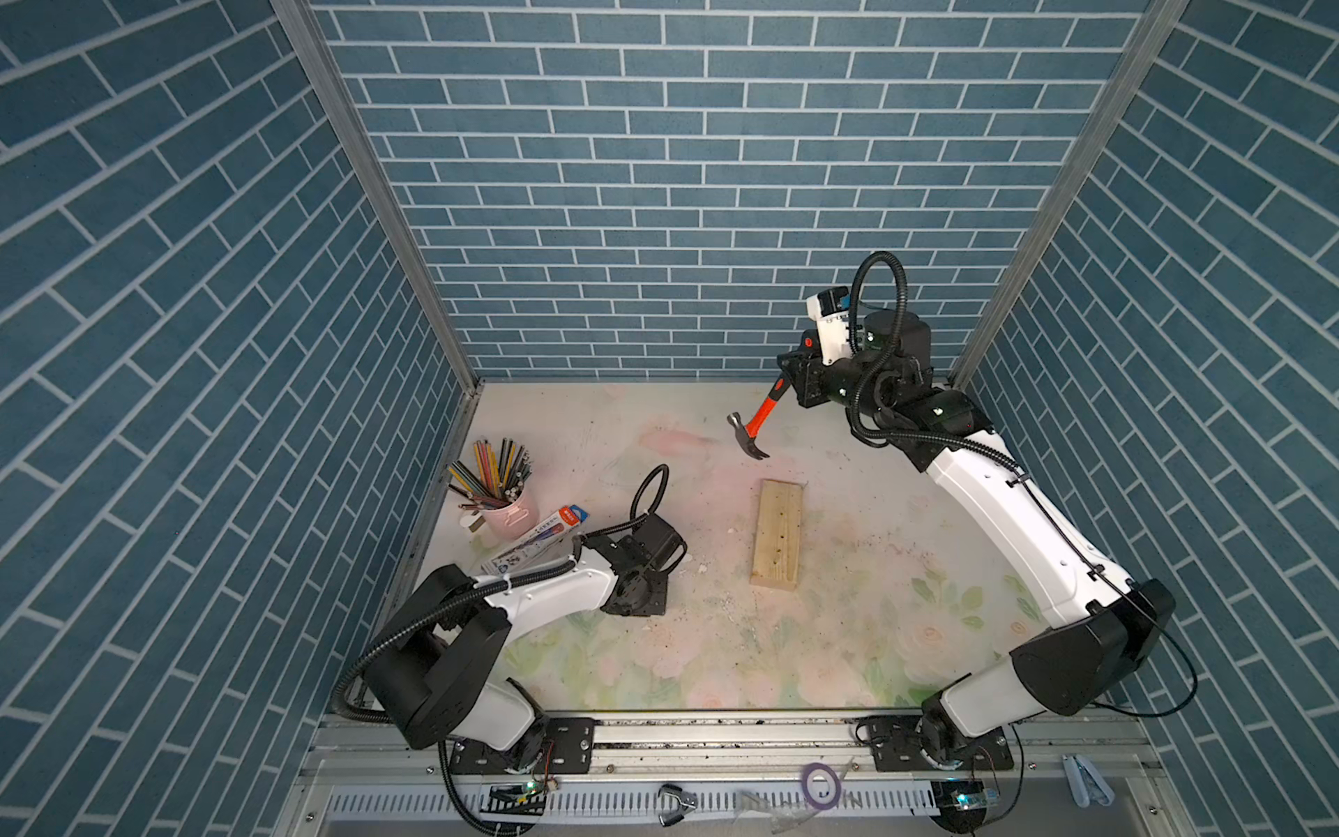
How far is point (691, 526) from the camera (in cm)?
99.0
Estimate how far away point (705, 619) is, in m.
0.88
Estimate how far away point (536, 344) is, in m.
1.19
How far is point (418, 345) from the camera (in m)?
1.06
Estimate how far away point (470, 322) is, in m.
1.14
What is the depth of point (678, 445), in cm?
111.5
